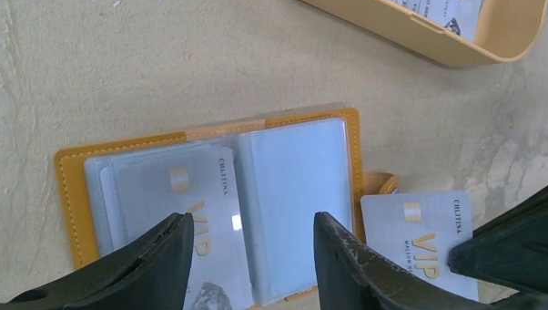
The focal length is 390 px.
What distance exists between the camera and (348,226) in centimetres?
22.7

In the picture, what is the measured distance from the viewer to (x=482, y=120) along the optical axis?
0.29 metres

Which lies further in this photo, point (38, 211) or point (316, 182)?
point (316, 182)

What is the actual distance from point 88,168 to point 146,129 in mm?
32

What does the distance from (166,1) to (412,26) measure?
0.12 metres

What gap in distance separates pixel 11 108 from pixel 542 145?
0.38 m

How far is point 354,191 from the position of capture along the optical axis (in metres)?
0.23

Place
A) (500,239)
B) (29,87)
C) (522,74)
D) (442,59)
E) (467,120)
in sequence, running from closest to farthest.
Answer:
(29,87)
(500,239)
(442,59)
(467,120)
(522,74)

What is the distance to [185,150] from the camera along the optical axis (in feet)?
0.59

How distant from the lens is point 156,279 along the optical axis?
0.10m

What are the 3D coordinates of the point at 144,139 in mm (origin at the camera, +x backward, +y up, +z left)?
(-181, 7, 60)

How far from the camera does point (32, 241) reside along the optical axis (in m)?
0.17

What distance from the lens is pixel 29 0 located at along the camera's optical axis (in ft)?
0.52

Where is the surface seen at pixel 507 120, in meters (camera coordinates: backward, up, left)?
(-0.306, 0.027, -0.183)

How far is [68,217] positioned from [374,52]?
0.621ft

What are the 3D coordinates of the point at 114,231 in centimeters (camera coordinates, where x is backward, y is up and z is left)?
(-16.7, -3.3, 6.9)

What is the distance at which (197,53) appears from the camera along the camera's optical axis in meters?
0.19

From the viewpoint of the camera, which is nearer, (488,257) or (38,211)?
(38,211)

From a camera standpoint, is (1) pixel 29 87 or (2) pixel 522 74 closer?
(1) pixel 29 87

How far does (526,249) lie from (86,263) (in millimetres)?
201

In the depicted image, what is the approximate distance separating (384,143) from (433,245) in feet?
0.24

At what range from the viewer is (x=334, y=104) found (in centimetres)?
23.0

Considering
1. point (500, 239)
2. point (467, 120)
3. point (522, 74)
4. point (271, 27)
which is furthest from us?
point (522, 74)
